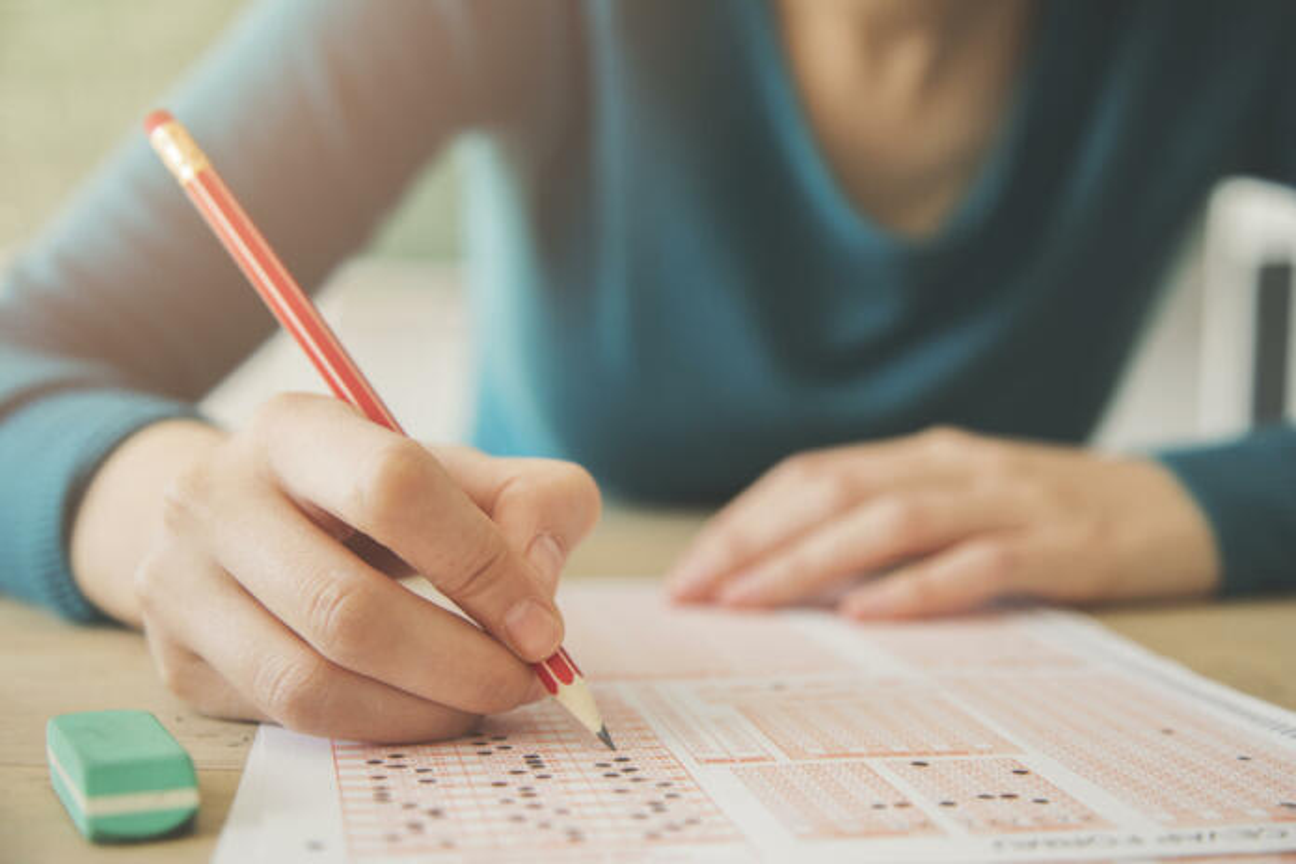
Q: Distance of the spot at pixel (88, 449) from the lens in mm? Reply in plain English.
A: Looks like 505 mm.
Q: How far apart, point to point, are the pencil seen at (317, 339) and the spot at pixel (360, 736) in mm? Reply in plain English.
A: About 89 mm apart.
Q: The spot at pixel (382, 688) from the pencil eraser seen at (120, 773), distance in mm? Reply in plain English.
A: It's about 63 mm.
